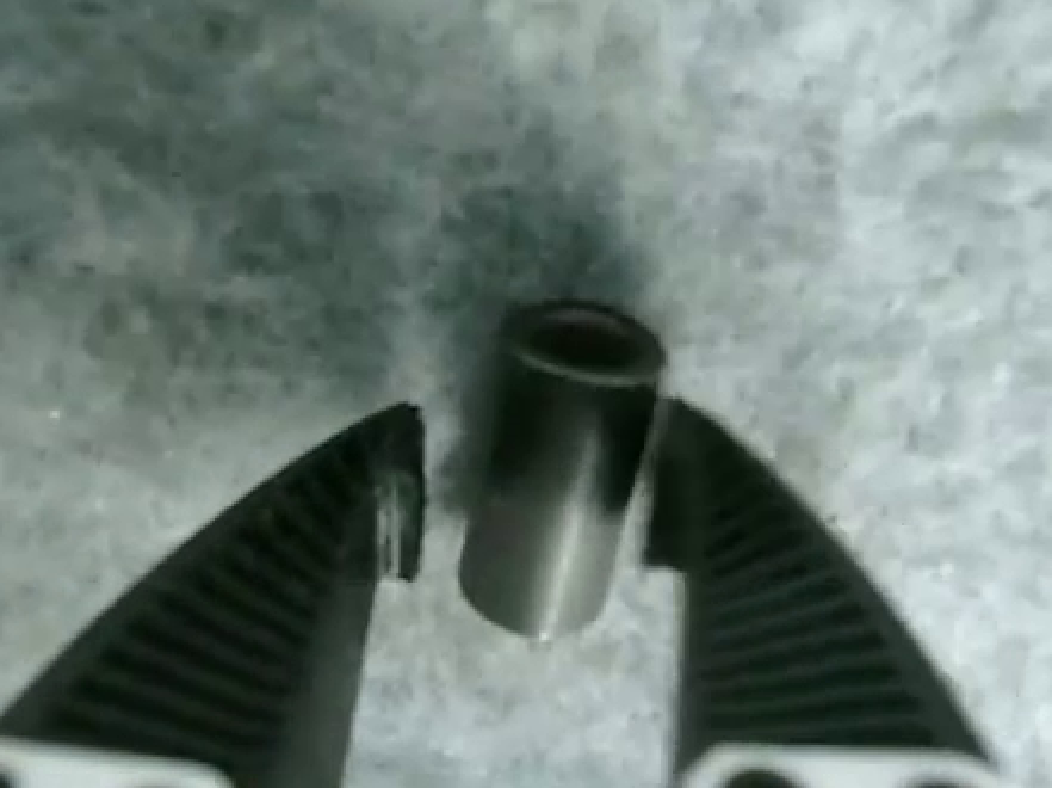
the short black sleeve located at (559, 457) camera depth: 4.3 in.
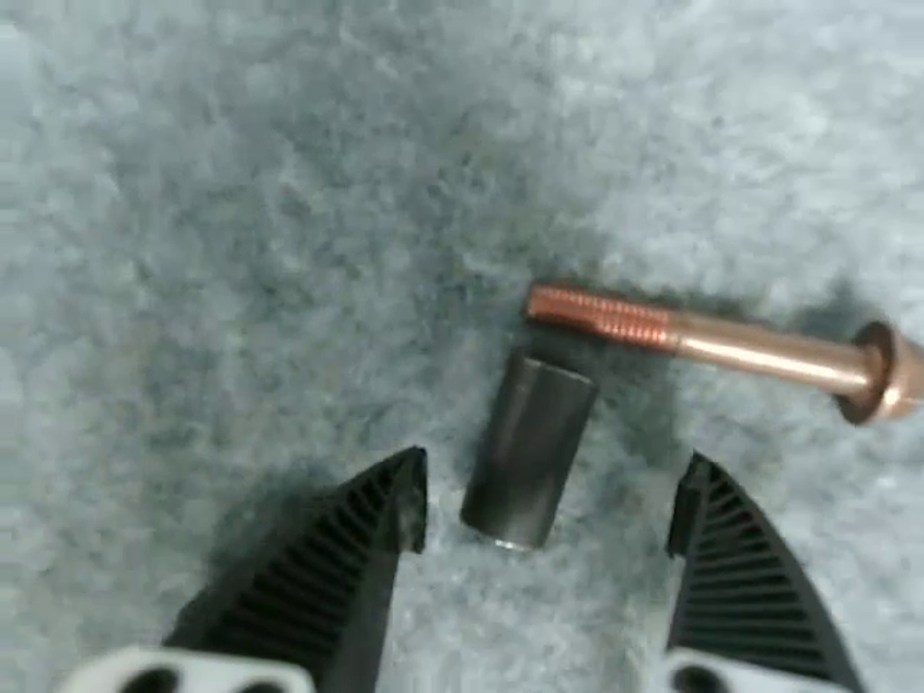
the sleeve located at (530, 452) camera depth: 4.8 in.
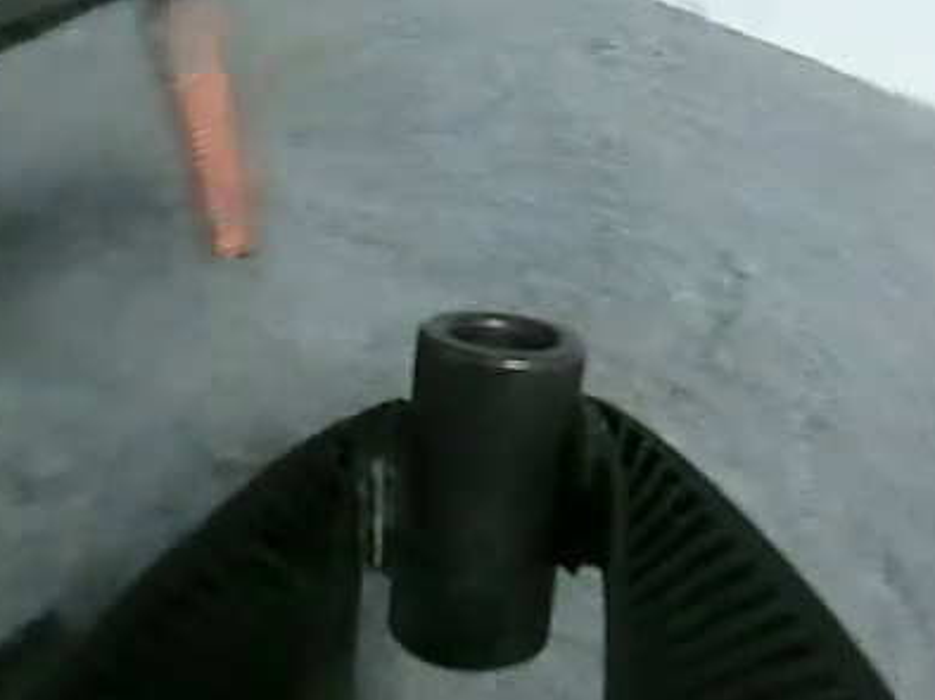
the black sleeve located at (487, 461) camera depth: 4.6 in.
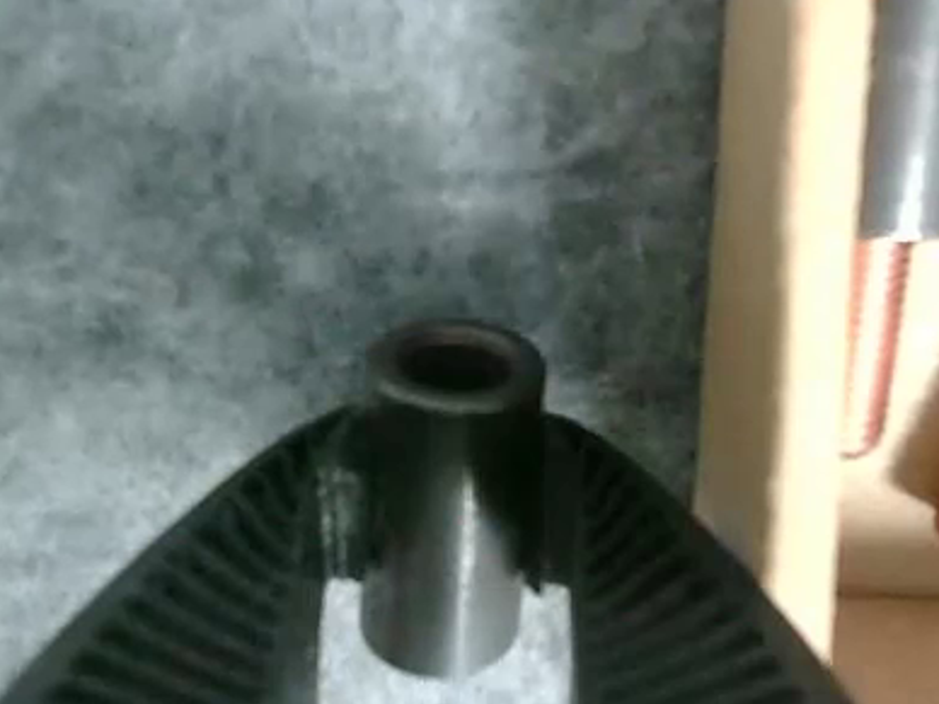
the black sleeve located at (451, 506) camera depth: 4.3 in.
